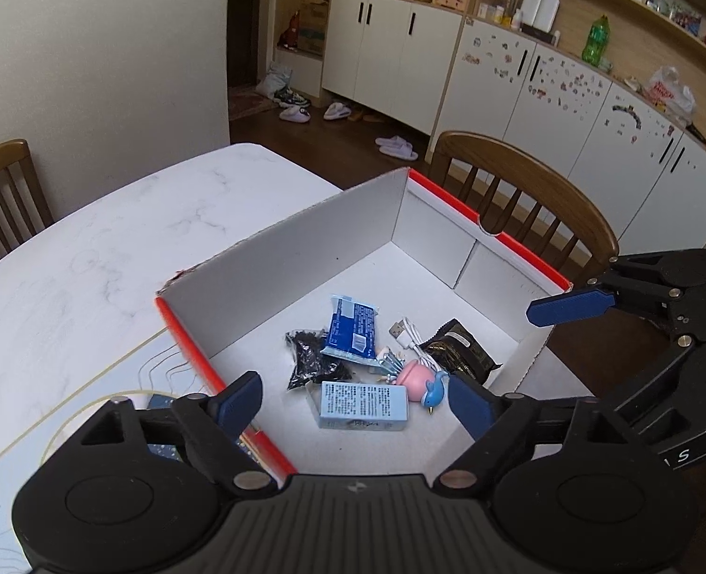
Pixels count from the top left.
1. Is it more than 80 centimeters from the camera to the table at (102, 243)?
No.
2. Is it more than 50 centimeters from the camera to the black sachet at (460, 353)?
No.
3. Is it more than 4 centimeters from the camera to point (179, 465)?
Yes.
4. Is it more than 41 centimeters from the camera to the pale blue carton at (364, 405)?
No.
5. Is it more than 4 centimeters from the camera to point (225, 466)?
Yes.
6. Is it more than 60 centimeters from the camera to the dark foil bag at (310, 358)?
No.
